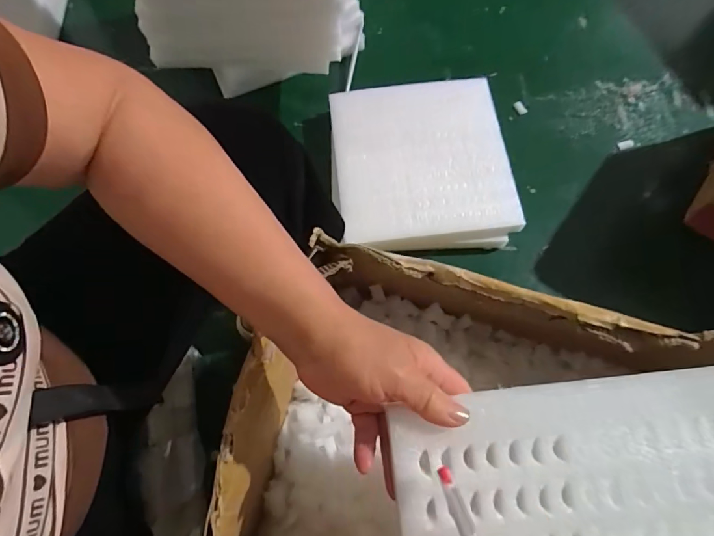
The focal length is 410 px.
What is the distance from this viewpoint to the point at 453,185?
78.1cm

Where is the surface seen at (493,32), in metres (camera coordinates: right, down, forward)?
(0.331, -0.568, 0.996)

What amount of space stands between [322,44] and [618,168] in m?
0.669

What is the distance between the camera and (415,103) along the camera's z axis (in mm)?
842

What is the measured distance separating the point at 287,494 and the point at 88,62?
0.390 m

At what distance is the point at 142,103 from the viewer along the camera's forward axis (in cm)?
27.3

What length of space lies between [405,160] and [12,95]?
661 mm

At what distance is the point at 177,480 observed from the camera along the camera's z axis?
0.527 m

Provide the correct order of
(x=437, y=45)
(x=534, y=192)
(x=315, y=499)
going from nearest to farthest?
(x=315, y=499) → (x=534, y=192) → (x=437, y=45)

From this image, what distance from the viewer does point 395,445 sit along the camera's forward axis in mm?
273

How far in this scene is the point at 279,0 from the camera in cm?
67.1

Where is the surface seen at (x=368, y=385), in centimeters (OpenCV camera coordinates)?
(0.7, 7.3, 25.5)

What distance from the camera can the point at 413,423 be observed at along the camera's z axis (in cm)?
27.7

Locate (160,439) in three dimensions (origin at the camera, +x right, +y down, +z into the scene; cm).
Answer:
(-24.7, 21.6, 51.9)

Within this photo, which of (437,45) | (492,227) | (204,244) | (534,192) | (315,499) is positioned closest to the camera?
(204,244)

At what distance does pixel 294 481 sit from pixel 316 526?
44 mm

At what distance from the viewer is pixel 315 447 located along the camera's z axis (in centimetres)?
40.2

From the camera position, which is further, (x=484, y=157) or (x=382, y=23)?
(x=382, y=23)

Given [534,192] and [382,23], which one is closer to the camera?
[534,192]

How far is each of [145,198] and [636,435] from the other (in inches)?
14.09

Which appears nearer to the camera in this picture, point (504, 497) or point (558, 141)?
point (504, 497)

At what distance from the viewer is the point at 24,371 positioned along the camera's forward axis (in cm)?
23.4

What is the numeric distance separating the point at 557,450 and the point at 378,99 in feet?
2.434
